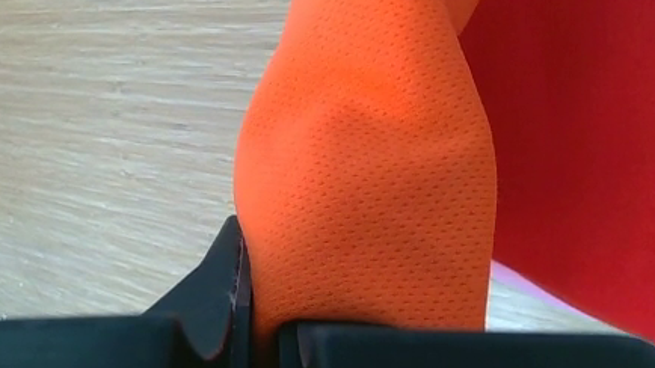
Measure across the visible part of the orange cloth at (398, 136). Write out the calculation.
Real size ≈ 4.3 cm
Edge pixels: (242, 130), (489, 141)
Size in the image = √((489 − 242)² + (141 − 130)²) = 247 px
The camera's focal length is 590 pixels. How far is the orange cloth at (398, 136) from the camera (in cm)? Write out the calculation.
Depth = focal length × real size / size in the image = 590 × 4.3 / 247 = 10.3 cm
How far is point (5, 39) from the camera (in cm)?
65.8
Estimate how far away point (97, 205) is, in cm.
58.0
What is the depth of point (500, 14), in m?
0.29
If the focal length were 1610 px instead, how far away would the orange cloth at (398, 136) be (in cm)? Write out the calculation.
Depth = focal length × real size / size in the image = 1610 × 4.3 / 247 = 28.0 cm
